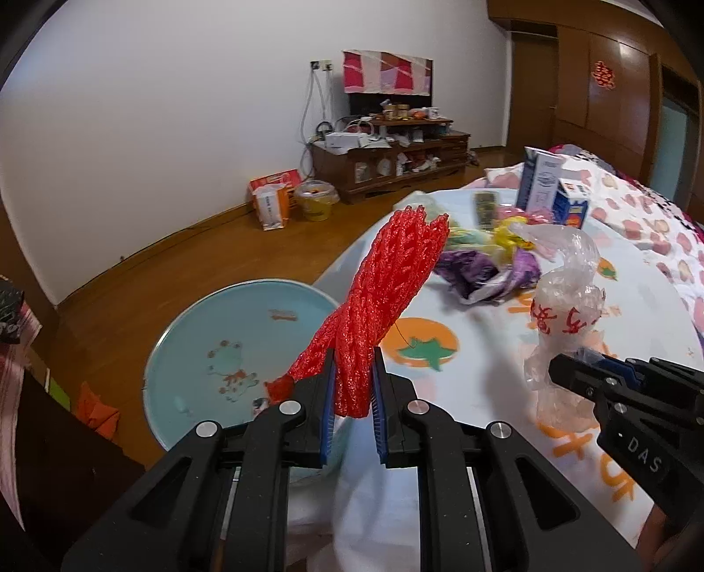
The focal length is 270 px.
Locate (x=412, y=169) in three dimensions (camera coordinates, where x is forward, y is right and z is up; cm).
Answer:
(202.9, 49.6, 98.2)

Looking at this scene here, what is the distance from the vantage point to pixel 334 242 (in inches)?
58.95

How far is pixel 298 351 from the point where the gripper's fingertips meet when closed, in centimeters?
24.1

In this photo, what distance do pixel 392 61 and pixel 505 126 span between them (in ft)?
8.794

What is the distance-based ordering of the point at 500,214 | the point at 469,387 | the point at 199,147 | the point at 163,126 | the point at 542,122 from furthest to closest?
the point at 542,122
the point at 199,147
the point at 163,126
the point at 500,214
the point at 469,387

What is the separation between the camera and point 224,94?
1280 millimetres

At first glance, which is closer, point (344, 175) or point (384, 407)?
point (384, 407)

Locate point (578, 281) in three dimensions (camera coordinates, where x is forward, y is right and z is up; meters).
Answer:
(0.123, 0.138, 0.005)

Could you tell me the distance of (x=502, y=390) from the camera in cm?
17.5

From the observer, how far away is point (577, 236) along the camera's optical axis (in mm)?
135

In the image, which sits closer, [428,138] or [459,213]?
[459,213]

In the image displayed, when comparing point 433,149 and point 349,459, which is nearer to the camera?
point 349,459

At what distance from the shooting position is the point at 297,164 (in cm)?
188.9

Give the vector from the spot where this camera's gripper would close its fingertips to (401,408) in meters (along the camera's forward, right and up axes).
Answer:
(-0.051, 0.016, -0.003)

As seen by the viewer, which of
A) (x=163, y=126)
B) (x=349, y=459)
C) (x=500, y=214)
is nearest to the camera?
(x=349, y=459)

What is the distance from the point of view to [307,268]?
1339mm

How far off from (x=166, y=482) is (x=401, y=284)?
0.382 ft

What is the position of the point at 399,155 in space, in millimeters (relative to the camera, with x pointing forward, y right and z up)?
(1890, 366, 1035)

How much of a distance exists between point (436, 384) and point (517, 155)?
176.44 inches

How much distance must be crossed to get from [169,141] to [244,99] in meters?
0.573

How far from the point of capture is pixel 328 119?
1.794 m

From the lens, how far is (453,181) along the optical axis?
2.187m

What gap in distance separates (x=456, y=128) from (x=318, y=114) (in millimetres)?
1833

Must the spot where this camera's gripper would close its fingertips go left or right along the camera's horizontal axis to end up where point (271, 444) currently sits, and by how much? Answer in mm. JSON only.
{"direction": "left", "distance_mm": 21}

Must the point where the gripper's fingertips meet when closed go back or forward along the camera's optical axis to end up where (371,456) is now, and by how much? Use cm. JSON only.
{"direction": "forward", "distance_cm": 3.8}

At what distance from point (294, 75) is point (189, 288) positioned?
1591mm

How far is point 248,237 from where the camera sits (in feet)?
5.212
